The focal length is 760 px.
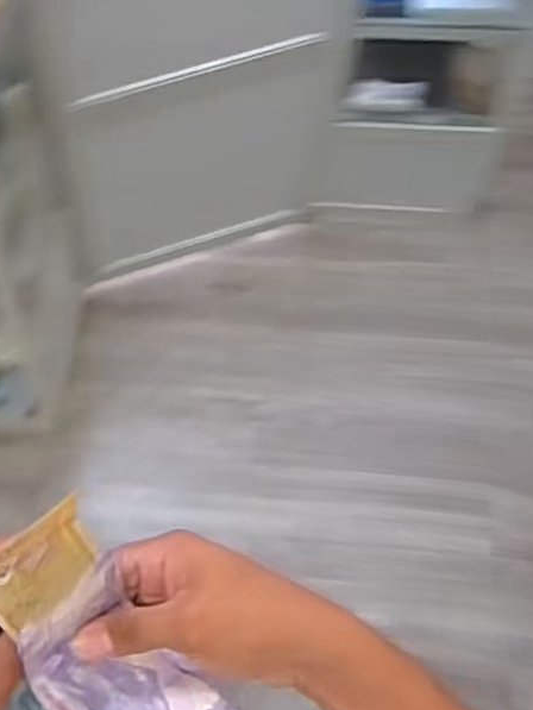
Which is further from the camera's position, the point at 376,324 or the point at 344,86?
the point at 376,324

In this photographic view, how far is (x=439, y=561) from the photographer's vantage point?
149.8 centimetres

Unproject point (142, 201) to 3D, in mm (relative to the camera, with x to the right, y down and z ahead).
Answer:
(-272, -333, 1616)

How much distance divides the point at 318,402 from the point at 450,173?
61.2cm

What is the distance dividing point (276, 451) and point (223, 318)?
0.364 m

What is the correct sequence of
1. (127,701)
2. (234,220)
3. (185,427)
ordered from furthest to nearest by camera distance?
(234,220) > (185,427) > (127,701)

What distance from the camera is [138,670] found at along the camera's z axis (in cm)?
41.3

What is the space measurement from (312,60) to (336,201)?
0.340 meters

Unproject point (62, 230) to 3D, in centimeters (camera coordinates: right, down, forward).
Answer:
(-42.5, -26.0, 152.7)

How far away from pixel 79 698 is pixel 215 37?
4.311ft

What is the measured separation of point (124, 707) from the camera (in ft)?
1.295

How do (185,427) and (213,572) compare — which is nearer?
(213,572)

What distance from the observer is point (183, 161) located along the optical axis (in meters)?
1.619

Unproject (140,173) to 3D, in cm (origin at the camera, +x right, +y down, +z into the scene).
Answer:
(-26.9, -38.7, 158.3)

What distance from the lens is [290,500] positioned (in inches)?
62.70

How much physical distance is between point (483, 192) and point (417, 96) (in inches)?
10.83

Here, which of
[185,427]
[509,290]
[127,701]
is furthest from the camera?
[509,290]

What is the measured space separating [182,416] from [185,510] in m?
0.192

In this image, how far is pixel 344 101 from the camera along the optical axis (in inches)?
65.05

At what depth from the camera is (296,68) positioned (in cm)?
157.1

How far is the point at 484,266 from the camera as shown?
1.887 metres

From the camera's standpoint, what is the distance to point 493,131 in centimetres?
174.3
